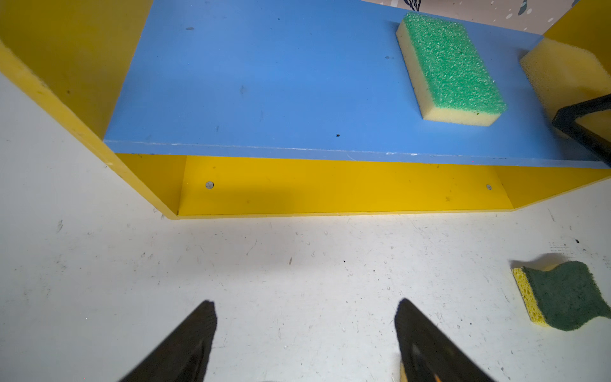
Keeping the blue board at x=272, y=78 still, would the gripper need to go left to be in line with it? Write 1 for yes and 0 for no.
1
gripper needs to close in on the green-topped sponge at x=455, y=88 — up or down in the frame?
Up.
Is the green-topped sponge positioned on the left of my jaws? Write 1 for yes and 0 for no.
0
